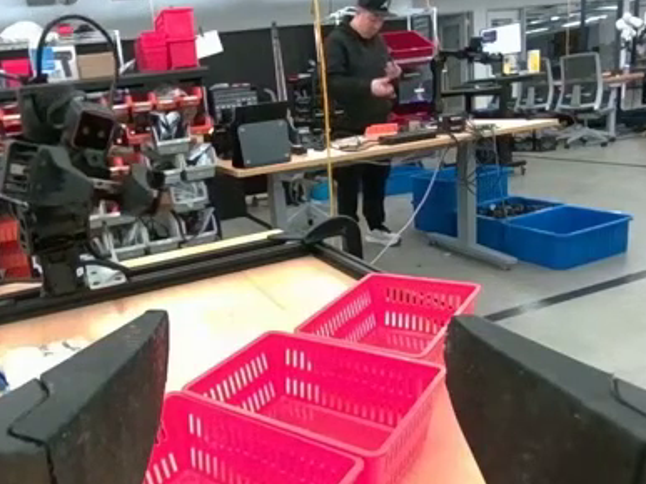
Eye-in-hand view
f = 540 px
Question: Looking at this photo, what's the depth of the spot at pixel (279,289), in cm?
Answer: The depth is 69.5 centimetres.

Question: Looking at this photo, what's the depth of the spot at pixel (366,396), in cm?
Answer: I'd say 41.1 centimetres.

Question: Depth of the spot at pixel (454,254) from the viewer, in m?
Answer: Maybe 3.254 metres.

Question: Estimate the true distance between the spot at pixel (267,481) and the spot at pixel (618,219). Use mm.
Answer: My estimate is 3047 millimetres.

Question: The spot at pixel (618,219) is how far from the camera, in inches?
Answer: It's about 116.7 inches away.

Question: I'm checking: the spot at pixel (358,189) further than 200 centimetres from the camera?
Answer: Yes

